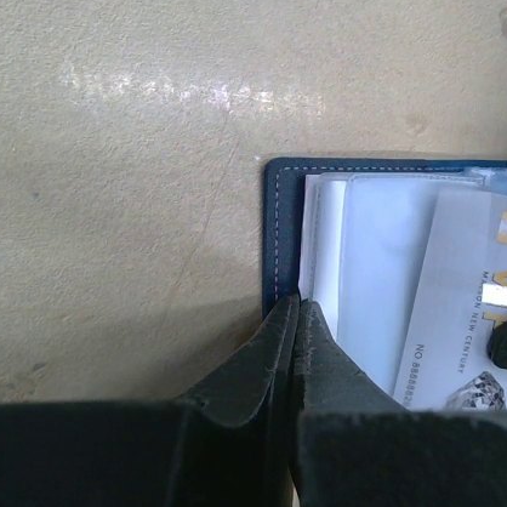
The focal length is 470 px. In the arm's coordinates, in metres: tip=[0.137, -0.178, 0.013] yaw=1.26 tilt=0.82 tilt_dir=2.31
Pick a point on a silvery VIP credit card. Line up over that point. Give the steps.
Silvery VIP credit card: at (501, 252)
Where the gripper would land: (290, 305)
Offset right in the image ≈ 0.068 m
Offset up in the image ≈ 0.015 m
Image right, in the arm's axes = (cos(yaw), sin(yaw)) = (cos(1.26), sin(1.26)) = (0.306, 0.952)
Image up, in the arm's axes = (-sin(yaw), cos(yaw)) = (-0.952, 0.306)
Move = offset right * image right + offset up * image up = 0.068 * (0.306, 0.952) + 0.015 * (-0.952, 0.306) = (0.007, 0.069) m
Goal = tip + move = (0.137, -0.178) + (0.007, 0.069) = (0.144, -0.109) m
Distance to move = sqrt(0.007^2 + 0.069^2) = 0.069 m
Already lined up (within 0.02 m)? 0.069 >= 0.02, so no
